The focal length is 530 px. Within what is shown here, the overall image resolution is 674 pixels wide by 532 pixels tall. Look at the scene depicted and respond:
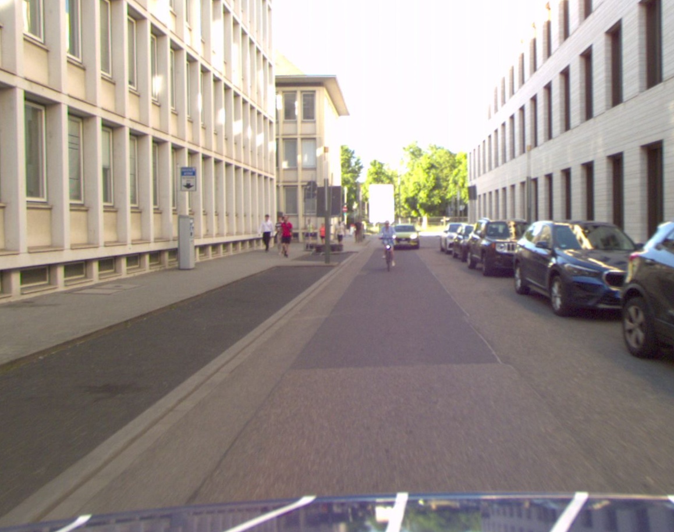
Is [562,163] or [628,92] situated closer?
[628,92]

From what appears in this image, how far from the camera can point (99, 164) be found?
42.4ft

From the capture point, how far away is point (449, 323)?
345 inches

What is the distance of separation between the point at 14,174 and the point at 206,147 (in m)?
10.4

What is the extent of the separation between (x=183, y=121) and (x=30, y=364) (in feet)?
40.9

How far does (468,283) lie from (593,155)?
7.62 metres

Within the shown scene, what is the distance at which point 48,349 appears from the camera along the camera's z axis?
7.48 metres

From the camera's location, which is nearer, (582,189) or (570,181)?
(582,189)

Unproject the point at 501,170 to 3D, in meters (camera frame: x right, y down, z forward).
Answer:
(10.85, -6.24, 33.10)

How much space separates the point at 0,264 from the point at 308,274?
9325 millimetres

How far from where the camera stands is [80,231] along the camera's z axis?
12.9 m

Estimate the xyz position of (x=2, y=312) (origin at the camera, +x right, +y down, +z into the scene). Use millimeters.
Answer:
(-5710, 772, 10148)

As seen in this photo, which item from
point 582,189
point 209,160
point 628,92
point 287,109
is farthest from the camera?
point 287,109

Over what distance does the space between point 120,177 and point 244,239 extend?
34.7 ft

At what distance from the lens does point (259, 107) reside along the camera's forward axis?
1065 inches

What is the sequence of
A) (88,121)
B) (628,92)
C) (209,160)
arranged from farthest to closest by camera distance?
(209,160)
(628,92)
(88,121)

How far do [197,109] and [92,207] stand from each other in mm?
7087

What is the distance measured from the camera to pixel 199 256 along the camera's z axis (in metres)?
19.6

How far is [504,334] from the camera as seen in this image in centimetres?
776

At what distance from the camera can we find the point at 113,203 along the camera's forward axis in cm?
1406

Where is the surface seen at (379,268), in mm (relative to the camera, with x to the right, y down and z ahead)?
(1723, 56, 19739)

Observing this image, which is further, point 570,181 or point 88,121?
point 570,181

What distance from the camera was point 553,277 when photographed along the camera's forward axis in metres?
8.56
